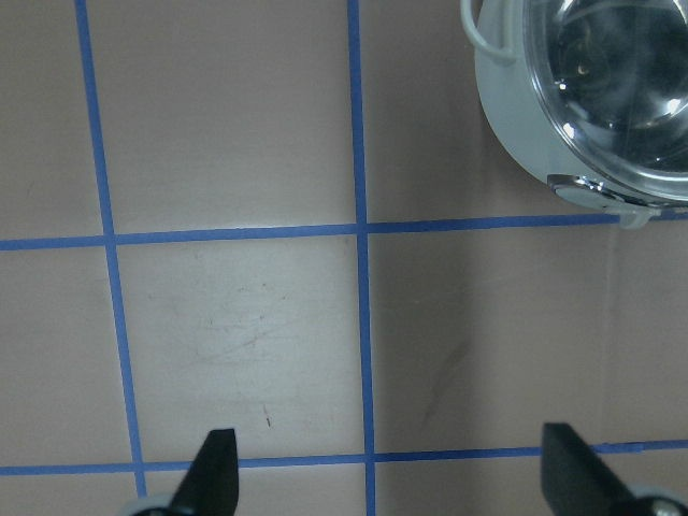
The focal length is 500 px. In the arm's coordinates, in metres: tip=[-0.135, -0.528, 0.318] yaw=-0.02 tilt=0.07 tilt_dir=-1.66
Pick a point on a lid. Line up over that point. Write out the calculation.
Lid: pixel (607, 59)
Where the gripper would land: (361, 261)
Gap right in the picture ≈ 0.199 m
Gap up in the picture ≈ 0.174 m
Picture right, in the arm's axes = (cos(yaw), sin(yaw)) = (cos(-0.02), sin(-0.02)) = (1.000, -0.020)
Picture up, in the arm's axes = (-sin(yaw), cos(yaw)) = (0.020, 1.000)
Move = gap right × picture right + gap up × picture up = 0.199 × (1.000, -0.020) + 0.174 × (0.020, 1.000) = (0.202, 0.170) m
New position = tip + move = (-0.135, -0.528) + (0.202, 0.170) = (0.067, -0.358) m
Distance to move = √(0.202² + 0.170²) = 0.264 m
Lined up to begin with (within 0.02 m)? 0.264 ≥ 0.02, so no
